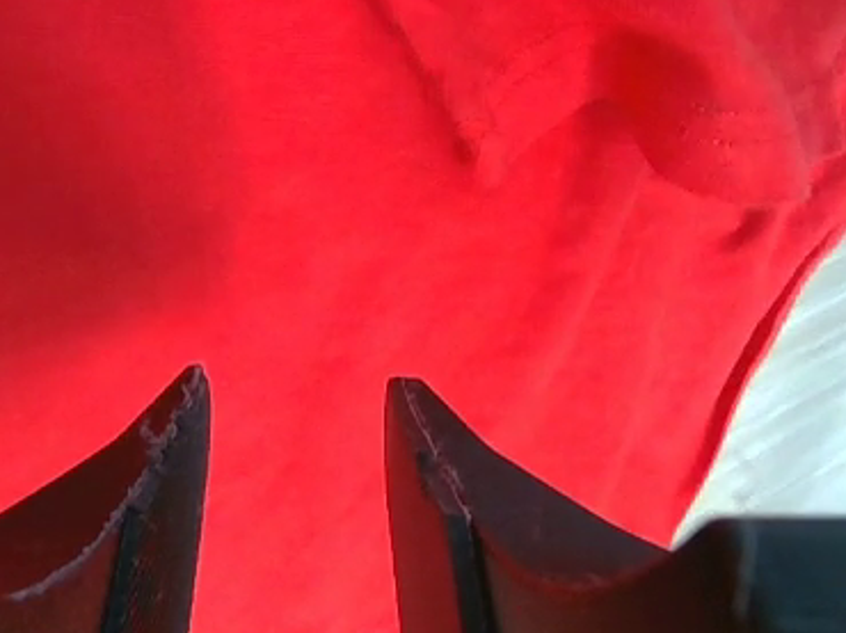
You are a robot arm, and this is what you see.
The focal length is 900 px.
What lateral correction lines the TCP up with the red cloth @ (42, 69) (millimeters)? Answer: Left by 37 millimeters.
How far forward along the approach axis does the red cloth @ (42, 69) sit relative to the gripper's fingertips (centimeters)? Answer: Around 2.5 centimeters.
